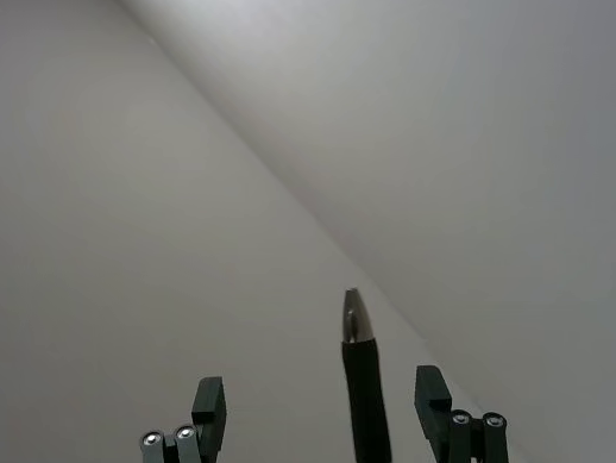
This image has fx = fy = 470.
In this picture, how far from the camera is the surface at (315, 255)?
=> roughly 84.2 cm
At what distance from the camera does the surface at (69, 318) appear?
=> roughly 74.0 cm
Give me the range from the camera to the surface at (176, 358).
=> roughly 75.0 cm
